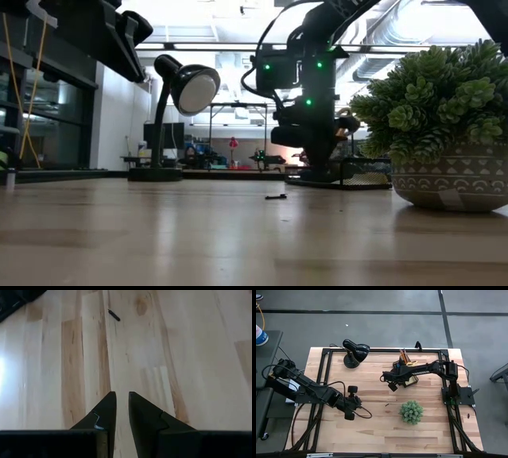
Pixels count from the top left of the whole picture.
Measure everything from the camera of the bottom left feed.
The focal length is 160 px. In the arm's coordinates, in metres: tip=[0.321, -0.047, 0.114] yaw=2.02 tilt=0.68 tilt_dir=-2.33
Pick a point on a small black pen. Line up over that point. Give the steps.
Small black pen: pixel (114, 315)
Going straight down, the gripper lands at: (142, 408)
Error right in the picture: about -0.038 m
Error up in the picture: about 0.160 m
Picture right, in the arm's axes = (cos(yaw), sin(yaw)) = (cos(2.02), sin(2.02)) = (-0.434, 0.901)
Picture up, in the arm's axes = (-sin(yaw), cos(yaw)) = (-0.901, -0.434)
Move = error right * picture right + error up * picture up = -0.038 * (-0.434, 0.901) + 0.160 * (-0.901, -0.434) = (-0.128, -0.104) m
New position = tip + move = (0.321, -0.047) + (-0.128, -0.104) = (0.193, -0.151) m
Distance to move = sqrt((-0.128)^2 + (-0.104)^2) = 0.165 m
Already lined up (within 0.02 m)? 0.165 >= 0.02, so no
